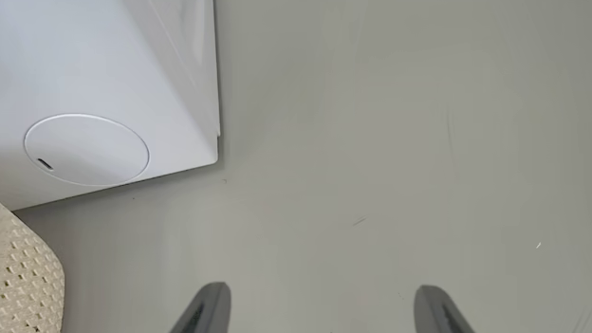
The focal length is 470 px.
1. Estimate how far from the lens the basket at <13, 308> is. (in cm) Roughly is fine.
37 cm.
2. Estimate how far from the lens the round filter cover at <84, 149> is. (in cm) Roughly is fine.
43 cm.
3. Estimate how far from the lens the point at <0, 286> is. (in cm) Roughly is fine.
35 cm.
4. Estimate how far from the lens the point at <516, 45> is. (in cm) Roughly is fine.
50 cm.
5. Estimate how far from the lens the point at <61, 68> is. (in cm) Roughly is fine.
35 cm.
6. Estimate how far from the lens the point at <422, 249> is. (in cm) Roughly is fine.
40 cm.
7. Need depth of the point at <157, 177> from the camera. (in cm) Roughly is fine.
51 cm.
